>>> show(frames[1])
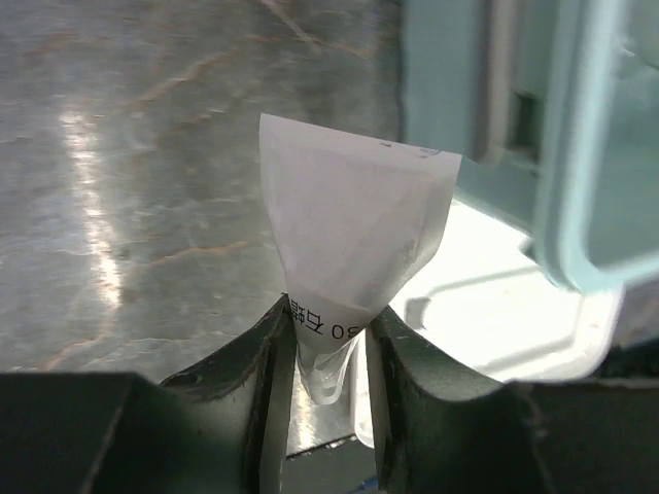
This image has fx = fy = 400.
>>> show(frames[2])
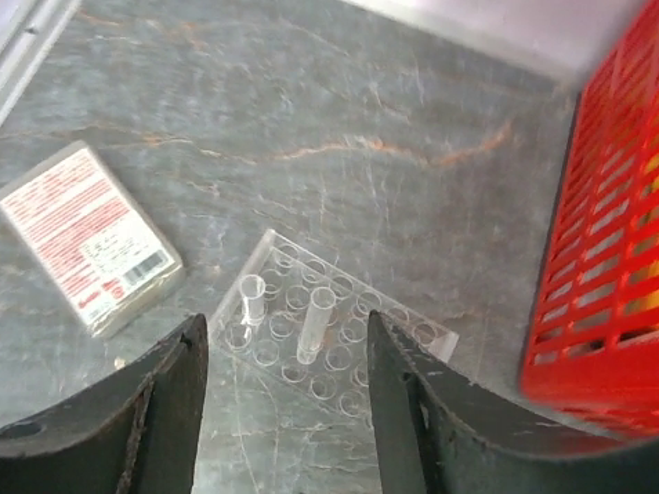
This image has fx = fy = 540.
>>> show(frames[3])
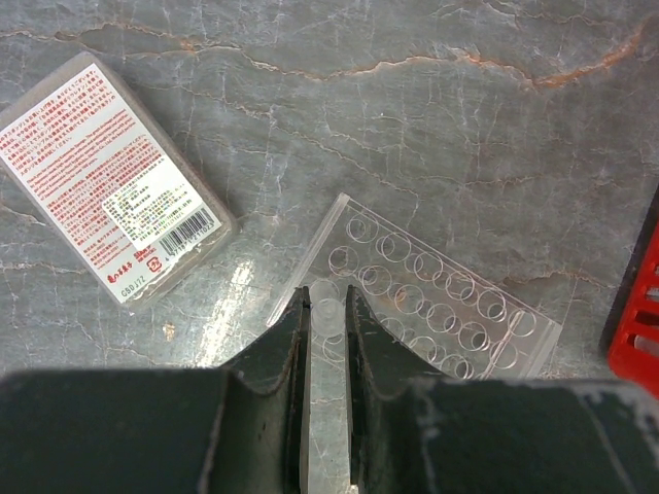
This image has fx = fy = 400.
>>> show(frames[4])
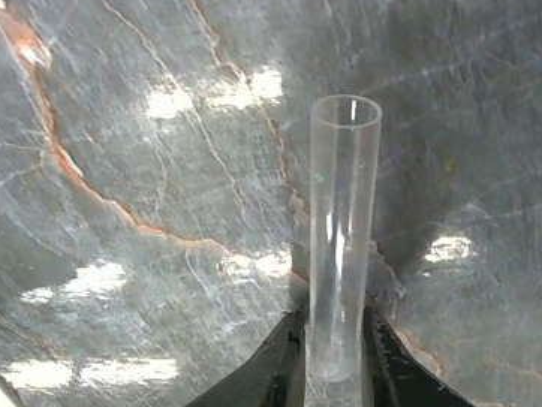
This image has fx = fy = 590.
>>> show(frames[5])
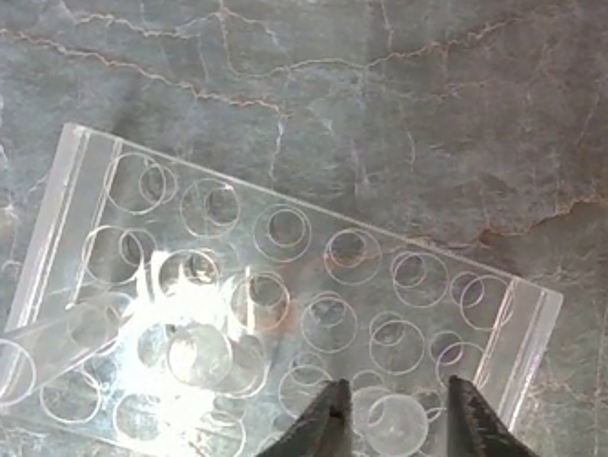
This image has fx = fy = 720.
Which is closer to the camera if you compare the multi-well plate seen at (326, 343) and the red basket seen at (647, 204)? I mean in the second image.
The red basket
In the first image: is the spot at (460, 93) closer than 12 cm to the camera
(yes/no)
No
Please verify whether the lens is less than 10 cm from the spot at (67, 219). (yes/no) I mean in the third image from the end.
No
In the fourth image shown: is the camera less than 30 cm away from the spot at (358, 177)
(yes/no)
Yes
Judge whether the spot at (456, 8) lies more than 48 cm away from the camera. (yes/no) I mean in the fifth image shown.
No
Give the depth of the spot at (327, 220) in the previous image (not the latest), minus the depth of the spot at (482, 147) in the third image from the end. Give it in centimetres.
-11 cm
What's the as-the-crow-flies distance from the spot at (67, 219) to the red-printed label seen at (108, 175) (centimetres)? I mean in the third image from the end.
3 cm
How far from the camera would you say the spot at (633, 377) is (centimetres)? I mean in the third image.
21 cm
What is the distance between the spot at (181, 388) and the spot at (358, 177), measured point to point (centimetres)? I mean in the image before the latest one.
9 cm
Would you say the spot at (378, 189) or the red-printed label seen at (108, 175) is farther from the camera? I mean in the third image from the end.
The spot at (378, 189)
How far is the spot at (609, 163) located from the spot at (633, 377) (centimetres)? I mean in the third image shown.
12 cm
